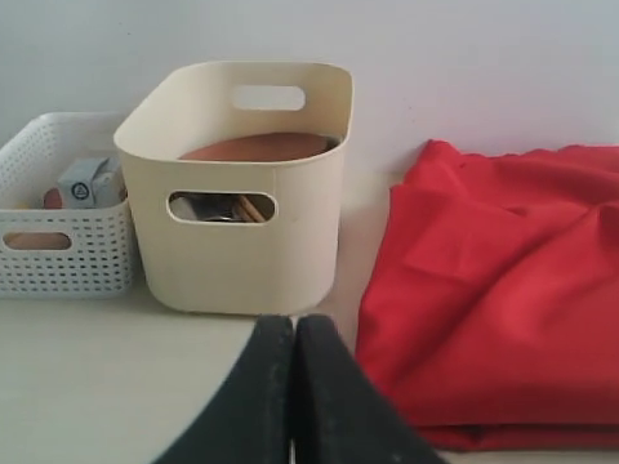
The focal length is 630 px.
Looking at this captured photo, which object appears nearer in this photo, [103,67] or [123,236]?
[123,236]

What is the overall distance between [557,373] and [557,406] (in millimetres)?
20

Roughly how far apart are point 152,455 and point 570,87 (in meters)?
0.546

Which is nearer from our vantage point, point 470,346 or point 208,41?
point 470,346

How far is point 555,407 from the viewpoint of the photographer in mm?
387

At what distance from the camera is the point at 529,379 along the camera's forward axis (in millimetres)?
382

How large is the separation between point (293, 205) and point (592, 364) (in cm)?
21.0

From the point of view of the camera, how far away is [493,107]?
692 mm

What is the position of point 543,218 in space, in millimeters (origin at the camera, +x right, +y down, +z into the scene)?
(196, -12, 544)

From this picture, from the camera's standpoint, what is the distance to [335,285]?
0.550 m

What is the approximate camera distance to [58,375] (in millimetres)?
457

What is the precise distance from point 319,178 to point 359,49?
27.1 centimetres

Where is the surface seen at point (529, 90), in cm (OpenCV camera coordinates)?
(23.4, -15.1, 68.0)

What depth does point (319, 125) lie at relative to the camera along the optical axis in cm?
64.2

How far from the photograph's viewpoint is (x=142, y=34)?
2.179 ft

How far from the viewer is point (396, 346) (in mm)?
446

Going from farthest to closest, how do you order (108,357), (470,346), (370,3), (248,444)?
1. (370,3)
2. (108,357)
3. (470,346)
4. (248,444)

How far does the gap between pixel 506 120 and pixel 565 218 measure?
0.619ft

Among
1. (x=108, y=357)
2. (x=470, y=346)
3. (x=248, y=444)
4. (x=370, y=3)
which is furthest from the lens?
(x=370, y=3)

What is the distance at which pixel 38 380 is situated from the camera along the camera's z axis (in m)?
0.451

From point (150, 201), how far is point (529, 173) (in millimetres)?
389

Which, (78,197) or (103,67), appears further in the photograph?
(103,67)

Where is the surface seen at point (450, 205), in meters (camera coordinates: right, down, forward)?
(0.117, -0.022, 0.533)
